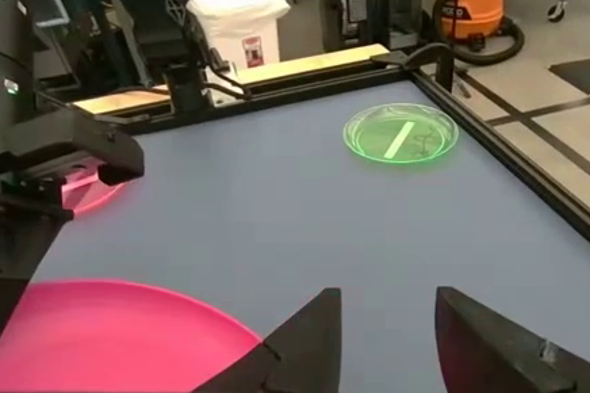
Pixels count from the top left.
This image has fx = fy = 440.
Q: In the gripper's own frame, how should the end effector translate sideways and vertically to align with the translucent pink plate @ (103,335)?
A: left by 15.0 cm, then down by 9.1 cm
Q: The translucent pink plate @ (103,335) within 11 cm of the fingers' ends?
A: no
